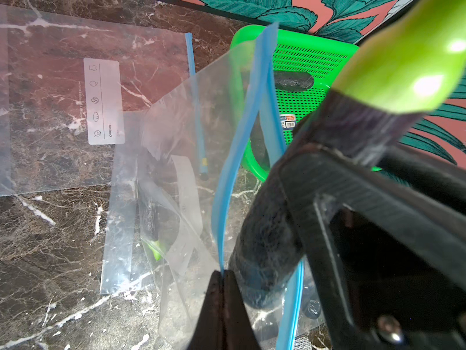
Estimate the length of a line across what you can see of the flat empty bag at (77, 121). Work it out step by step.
Real size ≈ 26.9 cm
Opposite edges: (77, 17), (78, 186)
Size in the image = sqrt((78 - 77)^2 + (186 - 17)^2) = 169 px
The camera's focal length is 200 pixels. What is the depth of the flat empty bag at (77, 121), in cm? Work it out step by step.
Depth = focal length * real size / size in the image = 200 * 26.9 / 169 = 31.8 cm
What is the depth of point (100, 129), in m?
0.322
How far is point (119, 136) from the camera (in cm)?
33.0
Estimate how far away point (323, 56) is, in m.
0.444
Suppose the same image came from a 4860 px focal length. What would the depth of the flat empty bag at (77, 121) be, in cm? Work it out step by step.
Depth = focal length * real size / size in the image = 4860 * 26.9 / 169 = 773.6 cm
